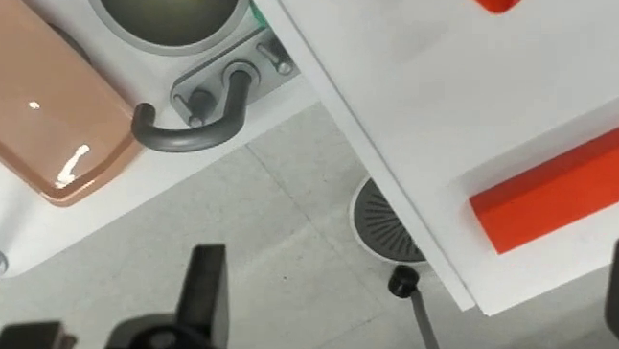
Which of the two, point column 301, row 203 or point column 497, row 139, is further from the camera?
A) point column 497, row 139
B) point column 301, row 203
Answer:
B
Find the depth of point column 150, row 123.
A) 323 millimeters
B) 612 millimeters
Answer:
B
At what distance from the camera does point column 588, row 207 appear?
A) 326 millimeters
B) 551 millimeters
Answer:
A
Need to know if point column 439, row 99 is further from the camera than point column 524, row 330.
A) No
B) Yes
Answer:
A
